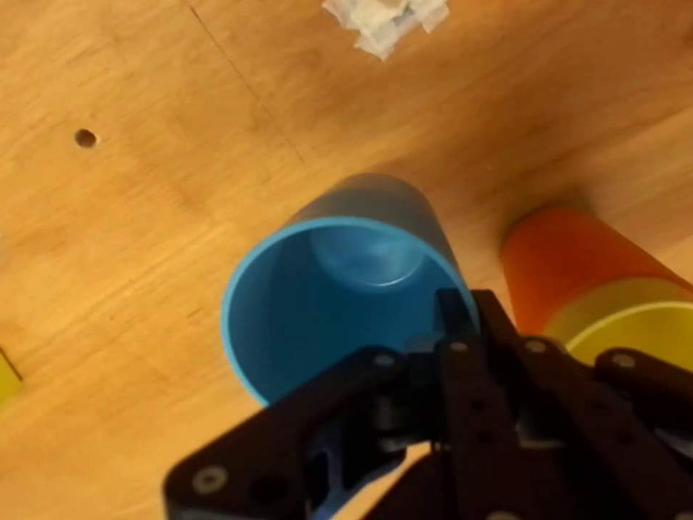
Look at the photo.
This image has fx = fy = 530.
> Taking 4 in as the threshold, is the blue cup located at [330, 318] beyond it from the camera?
yes
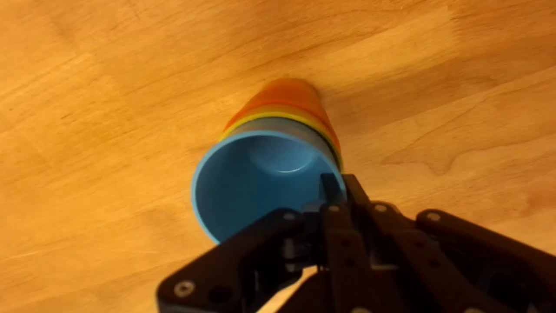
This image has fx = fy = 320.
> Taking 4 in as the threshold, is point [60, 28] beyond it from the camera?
yes
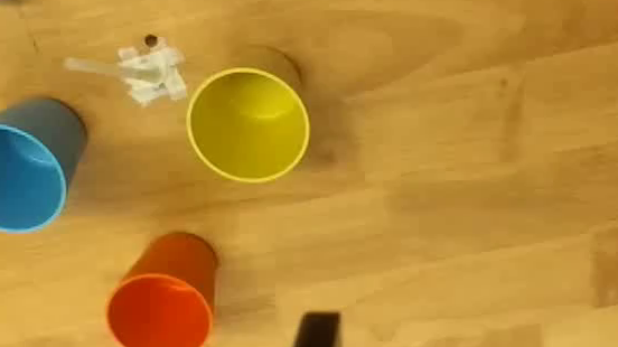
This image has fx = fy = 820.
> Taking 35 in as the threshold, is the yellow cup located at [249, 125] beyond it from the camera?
no
